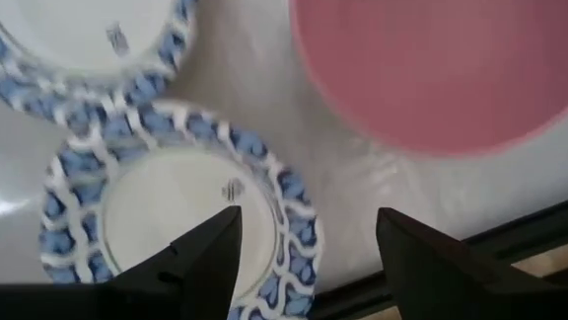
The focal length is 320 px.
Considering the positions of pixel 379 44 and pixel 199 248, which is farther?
pixel 379 44

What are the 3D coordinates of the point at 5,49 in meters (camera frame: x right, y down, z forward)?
(-0.176, -0.069, 0.198)

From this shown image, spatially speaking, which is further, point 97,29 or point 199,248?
point 97,29

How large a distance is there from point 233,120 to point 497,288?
189 millimetres

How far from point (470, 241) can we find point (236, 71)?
0.21 metres

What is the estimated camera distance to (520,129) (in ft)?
0.52

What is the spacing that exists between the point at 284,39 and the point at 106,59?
0.386ft

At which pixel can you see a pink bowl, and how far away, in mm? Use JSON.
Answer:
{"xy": [431, 55], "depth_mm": 213}

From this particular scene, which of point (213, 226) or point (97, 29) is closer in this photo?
point (213, 226)

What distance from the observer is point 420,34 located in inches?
8.35

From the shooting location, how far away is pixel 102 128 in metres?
0.19

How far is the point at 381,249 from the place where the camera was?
100 millimetres

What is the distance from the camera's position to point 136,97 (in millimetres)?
193

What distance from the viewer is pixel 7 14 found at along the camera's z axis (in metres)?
0.20

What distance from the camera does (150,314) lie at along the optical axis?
0.152ft

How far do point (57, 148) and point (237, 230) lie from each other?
20.7cm

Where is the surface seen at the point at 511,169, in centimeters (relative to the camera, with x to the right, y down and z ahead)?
(16.1, 0.7, 22.7)

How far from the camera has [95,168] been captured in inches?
7.75
